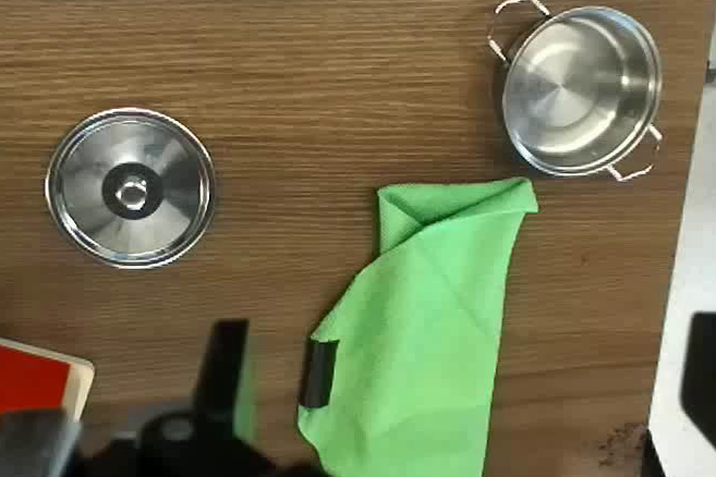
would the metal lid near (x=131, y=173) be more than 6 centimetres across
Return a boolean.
True

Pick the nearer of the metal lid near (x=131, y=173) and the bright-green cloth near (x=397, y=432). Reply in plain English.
Looking at the metal lid near (x=131, y=173) and the bright-green cloth near (x=397, y=432), the camera sits closer to the metal lid.

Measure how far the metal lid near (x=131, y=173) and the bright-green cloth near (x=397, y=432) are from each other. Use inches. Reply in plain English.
The metal lid near (x=131, y=173) and the bright-green cloth near (x=397, y=432) are 9.6 inches apart.

